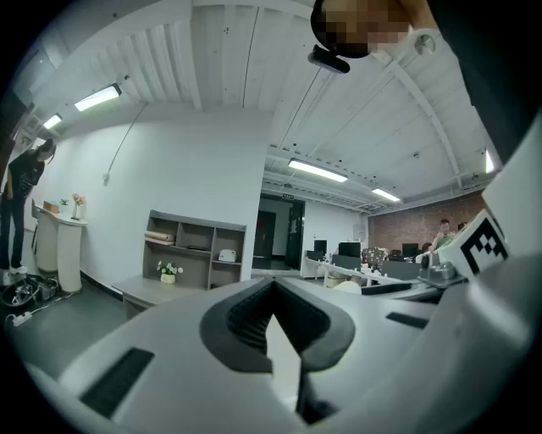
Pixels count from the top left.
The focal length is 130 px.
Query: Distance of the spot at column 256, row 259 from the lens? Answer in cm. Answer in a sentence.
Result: From the viewpoint of this photo, the spot at column 256, row 259 is 393.6 centimetres away.
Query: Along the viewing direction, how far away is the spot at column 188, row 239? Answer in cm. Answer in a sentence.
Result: The spot at column 188, row 239 is at a depth of 98.2 centimetres.
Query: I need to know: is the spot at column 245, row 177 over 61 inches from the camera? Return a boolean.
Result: false
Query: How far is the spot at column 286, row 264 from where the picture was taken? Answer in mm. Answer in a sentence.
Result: In this image, the depth of the spot at column 286, row 264 is roughly 4215 millimetres.
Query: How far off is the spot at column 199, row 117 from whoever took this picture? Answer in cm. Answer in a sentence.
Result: The spot at column 199, row 117 has a depth from the camera of 116.7 centimetres.
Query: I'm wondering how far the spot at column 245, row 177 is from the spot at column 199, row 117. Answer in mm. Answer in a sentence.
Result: As the crow flies, the spot at column 199, row 117 to the spot at column 245, row 177 is 995 millimetres.
